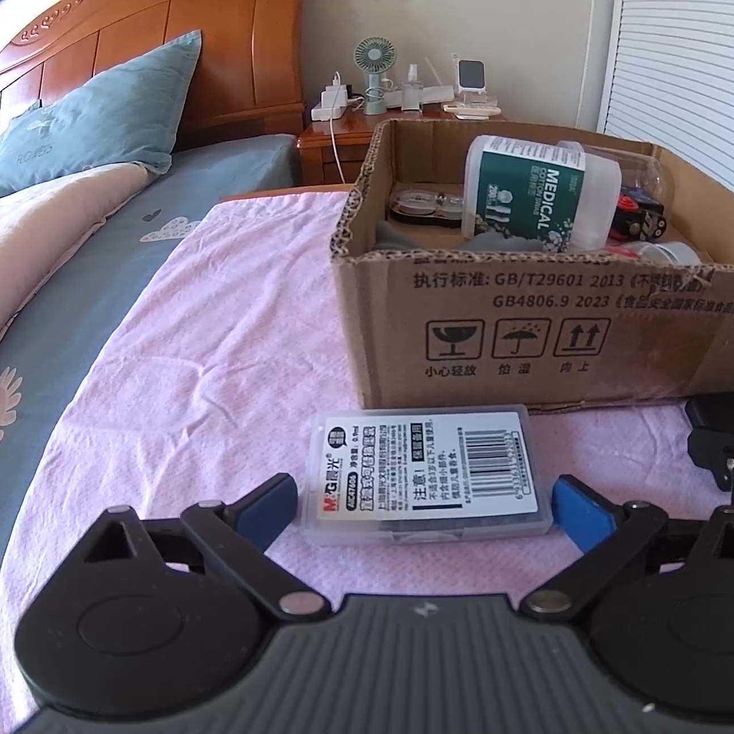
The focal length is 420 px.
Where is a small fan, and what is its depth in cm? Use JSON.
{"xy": [375, 55], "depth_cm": 77.8}
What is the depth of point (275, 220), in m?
0.31
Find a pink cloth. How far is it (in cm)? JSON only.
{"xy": [199, 398], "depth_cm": 18.4}
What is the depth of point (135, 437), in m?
0.17
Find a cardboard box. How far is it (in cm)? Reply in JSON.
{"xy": [441, 327], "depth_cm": 14.3}
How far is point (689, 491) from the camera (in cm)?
15.0
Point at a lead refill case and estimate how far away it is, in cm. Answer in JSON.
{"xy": [419, 475], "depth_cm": 14.8}
